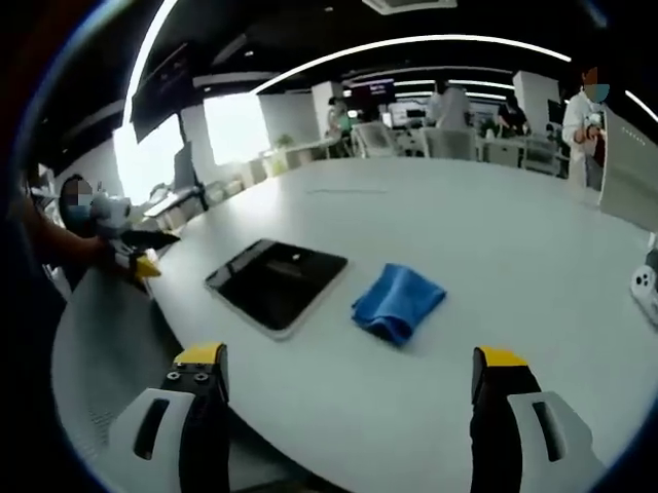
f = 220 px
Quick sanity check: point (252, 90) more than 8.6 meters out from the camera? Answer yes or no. No.
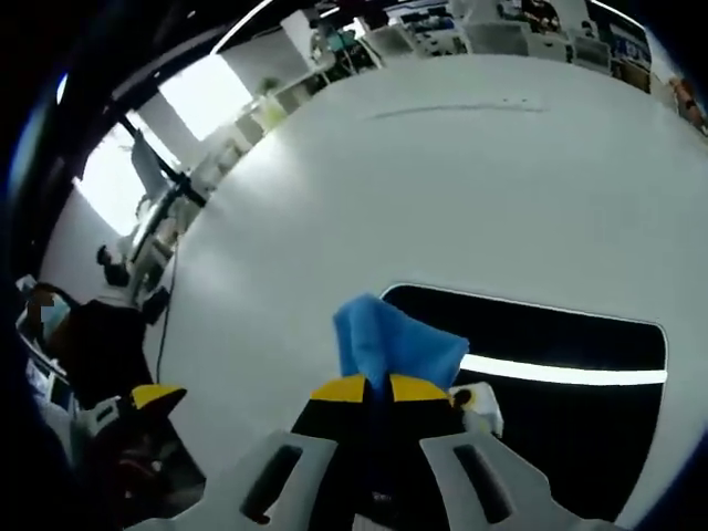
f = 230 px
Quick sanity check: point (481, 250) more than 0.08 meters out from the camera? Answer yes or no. Yes.
